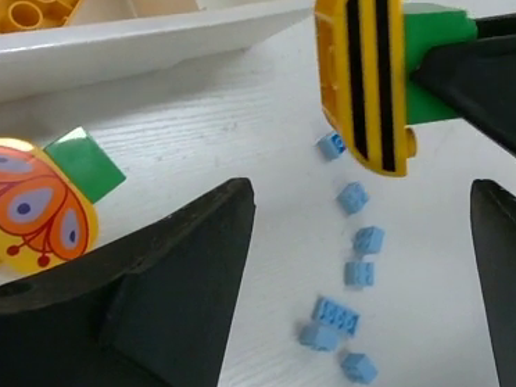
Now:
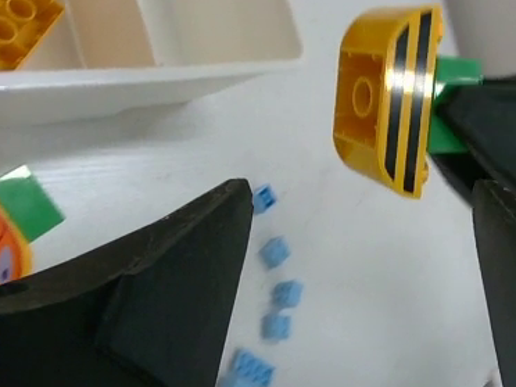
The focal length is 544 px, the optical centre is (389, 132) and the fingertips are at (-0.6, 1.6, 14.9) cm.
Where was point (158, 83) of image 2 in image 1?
[202, 29]
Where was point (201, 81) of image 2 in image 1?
[248, 22]
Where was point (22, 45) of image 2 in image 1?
[67, 2]
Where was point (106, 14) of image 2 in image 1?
out of view
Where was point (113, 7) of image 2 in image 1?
out of view
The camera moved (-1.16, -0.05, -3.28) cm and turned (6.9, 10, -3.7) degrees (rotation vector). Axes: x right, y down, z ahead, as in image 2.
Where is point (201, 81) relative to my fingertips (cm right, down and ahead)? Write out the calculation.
Match in image 1: (248, 22)
Lens distortion: small
Corrected for the turn = (248, 22) rotated by (-6.9, -10, 3.7) degrees = (150, 72)
Shift in x = 150 - 201 = -51 px
Pixels from centre = 150 - 389 = -239 px
Depth = (focal length · move right - pixels from centre · move ahead) / shift = (544 · (-1.16) - (-239) · (-3.28)) / (-51) = (-631.04 - 783.92) / (-51) = -1414.96 / (-51) = 27.7 cm
Right of the camera = (x - centre x) · depth / focal length = (201 - 389) · 27.7 / 544 = -9.6 cm
Down from the camera = (y - centre y) · depth / focal length = (81 - 132) · 27.7 / 544 = -2.6 cm
From the fingertips = (right, down, depth) - fingertips = (-9.6, -2.6, 27.7) - (-0.6, 1.6, 14.9) = (-9.0, -4.2, 12.8) cm
Between the fingers? no
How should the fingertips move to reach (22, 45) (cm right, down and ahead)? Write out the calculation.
Match in image 1: (67, 2)
Lens distortion: small
Corrected for the turn = (67, 2) rotated by (-6.9, -10, 3.7) degrees = (-58, 32)
Shift in x = -58 - 22 = -80 px
Pixels from centre = -58 - 389 = -447 px
Depth = (focal length · move right - pixels from centre · move ahead) / shift = (544 · (-1.16) - (-447) · (-3.28)) / (-80) = (-631.04 - 1466.16) / (-80) = -2097.2 / (-80) = 26.2 cm
Right of the camera ≈ -17.9 cm
Down from the camera ≈ -4.3 cm
From the fingertips = (right, down, depth) - fingertips = (-17.9, -4.3, 26.2) - (-0.6, 1.6, 14.9) = (-17.3, -5.9, 11.3) cm
Between the fingers? no
